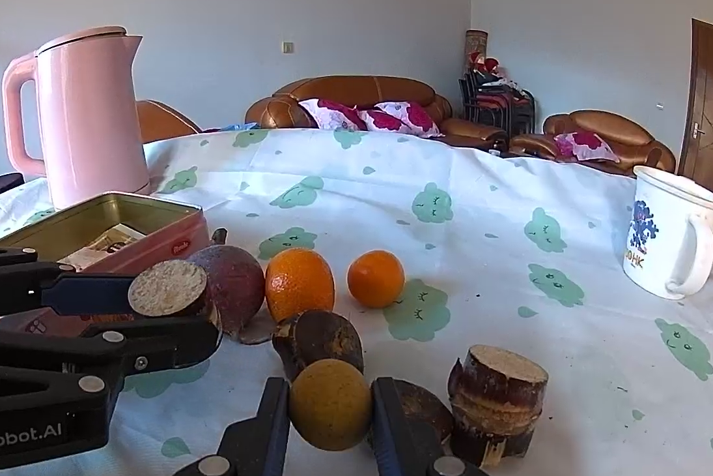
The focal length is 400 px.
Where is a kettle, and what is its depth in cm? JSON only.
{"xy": [81, 74], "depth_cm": 34.3}
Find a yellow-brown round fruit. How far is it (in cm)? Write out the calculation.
Location: (330, 400)
Endpoints: (330, 358), (330, 450)
Apparent span = 450 - 358 = 92 px
True span ~ 2.7 cm
Depth = focal length * true span / apparent span = 400 * 2.7 / 92 = 11.7 cm
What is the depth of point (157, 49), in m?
2.071
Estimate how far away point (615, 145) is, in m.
2.637
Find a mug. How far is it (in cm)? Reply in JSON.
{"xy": [656, 229], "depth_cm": 24.2}
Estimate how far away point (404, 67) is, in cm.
338.6
